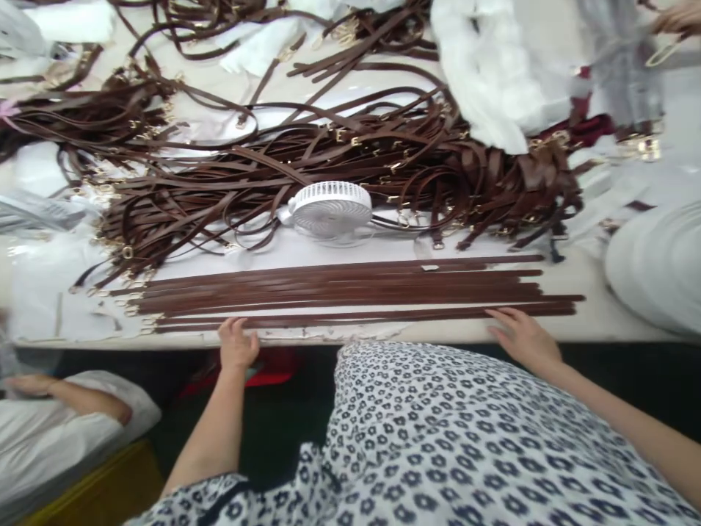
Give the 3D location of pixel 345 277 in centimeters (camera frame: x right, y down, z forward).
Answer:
(-1.7, 4.8, 60.4)

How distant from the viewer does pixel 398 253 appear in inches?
24.59

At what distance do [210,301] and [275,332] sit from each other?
21.8 centimetres

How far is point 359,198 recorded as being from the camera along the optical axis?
17.39 inches

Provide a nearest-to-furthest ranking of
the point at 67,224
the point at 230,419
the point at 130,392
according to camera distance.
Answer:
the point at 230,419
the point at 67,224
the point at 130,392

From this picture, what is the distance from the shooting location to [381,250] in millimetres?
624

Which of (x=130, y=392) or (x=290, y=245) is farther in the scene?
(x=130, y=392)

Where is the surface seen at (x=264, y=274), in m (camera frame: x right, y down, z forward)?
(-0.238, 0.042, 0.609)

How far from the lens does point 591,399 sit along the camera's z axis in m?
0.377

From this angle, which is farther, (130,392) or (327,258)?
(130,392)

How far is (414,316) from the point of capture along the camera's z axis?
0.594 meters

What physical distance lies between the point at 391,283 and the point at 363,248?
141 millimetres

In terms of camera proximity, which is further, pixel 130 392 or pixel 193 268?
pixel 130 392

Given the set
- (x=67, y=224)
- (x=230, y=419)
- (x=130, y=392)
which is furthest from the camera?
(x=130, y=392)

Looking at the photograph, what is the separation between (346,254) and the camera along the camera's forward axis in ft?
2.041

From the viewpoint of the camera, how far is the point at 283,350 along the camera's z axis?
0.843 m

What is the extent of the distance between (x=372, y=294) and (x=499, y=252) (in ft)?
1.082

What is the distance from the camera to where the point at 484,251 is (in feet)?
2.030

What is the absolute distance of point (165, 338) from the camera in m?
0.581

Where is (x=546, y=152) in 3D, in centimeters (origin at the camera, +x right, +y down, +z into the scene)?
(41.5, -31.8, 57.8)

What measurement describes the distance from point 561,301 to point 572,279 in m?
0.073

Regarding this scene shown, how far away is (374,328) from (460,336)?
199 millimetres

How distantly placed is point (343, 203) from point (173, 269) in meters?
0.576
